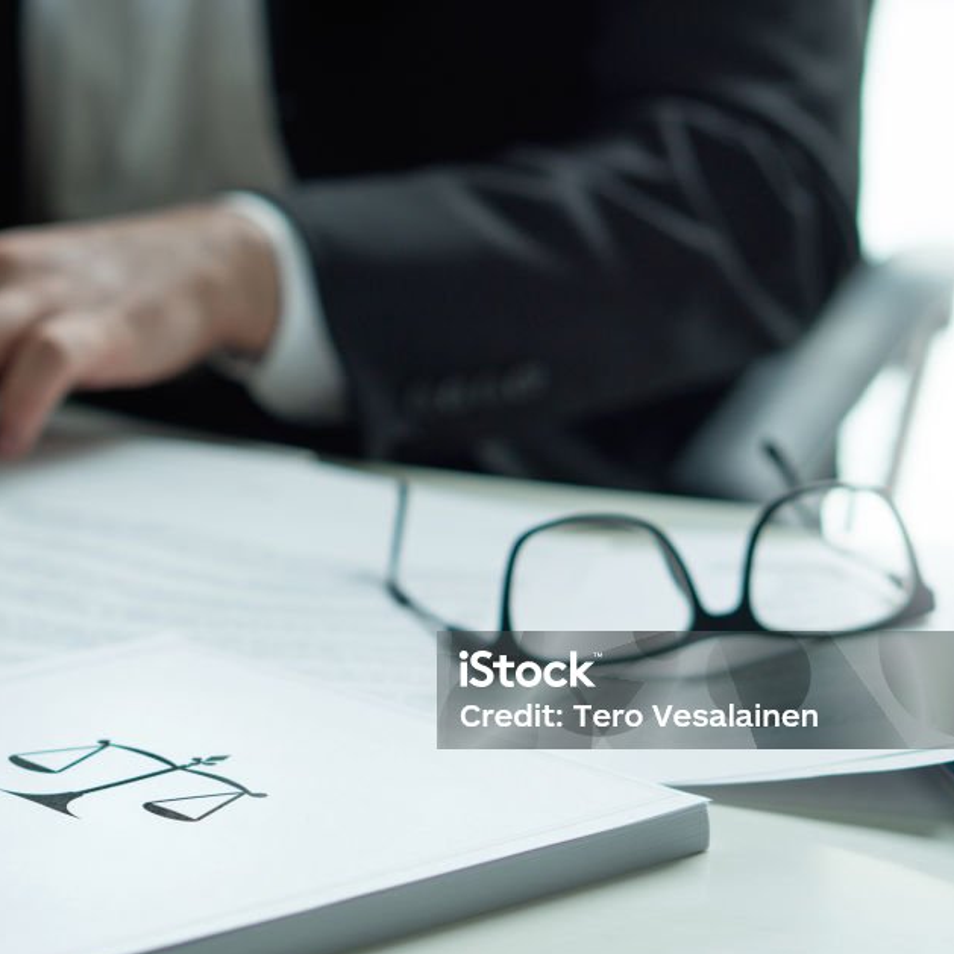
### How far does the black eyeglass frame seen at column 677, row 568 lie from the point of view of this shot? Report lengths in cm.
60.3

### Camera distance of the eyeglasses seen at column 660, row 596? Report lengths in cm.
64.0

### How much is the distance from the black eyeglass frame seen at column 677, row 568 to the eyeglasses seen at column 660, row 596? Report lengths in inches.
1.5

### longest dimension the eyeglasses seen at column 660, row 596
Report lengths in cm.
15.6

